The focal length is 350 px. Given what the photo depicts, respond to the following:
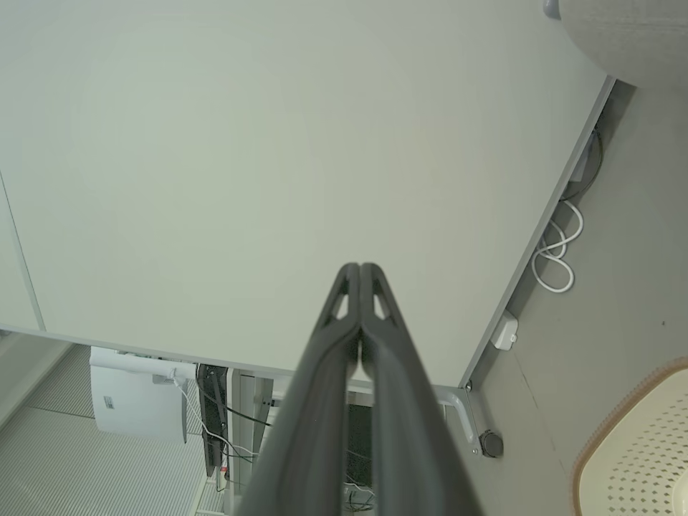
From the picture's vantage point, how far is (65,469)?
204.0cm

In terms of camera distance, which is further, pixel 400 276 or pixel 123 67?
pixel 400 276

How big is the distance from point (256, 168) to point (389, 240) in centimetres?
31.4

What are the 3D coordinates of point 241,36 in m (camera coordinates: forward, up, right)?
(0.585, 0.372, -0.172)

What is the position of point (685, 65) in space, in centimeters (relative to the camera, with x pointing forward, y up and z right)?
(20.9, 12.9, 22.8)

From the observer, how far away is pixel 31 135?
26.83 inches

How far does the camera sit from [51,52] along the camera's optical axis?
605 millimetres

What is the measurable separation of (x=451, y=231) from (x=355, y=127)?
0.303 metres

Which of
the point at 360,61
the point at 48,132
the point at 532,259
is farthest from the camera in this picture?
the point at 532,259

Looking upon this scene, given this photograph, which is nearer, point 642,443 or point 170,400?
point 642,443

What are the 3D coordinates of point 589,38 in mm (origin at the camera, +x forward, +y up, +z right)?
(314, 213, 237)

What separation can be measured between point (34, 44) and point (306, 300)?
0.704 metres

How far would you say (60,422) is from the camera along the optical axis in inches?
88.23

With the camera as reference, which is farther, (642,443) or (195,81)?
(195,81)

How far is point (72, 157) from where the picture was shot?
0.704 metres

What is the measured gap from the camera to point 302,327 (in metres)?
0.911

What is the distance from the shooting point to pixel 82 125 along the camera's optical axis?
2.195ft

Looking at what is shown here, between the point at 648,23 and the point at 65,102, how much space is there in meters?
0.851

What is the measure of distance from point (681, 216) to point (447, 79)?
1.415 feet

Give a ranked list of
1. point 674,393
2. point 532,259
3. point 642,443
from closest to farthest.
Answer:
point 674,393, point 642,443, point 532,259

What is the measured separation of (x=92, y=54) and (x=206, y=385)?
881 mm

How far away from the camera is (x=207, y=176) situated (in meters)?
0.714

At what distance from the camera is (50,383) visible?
7.776ft
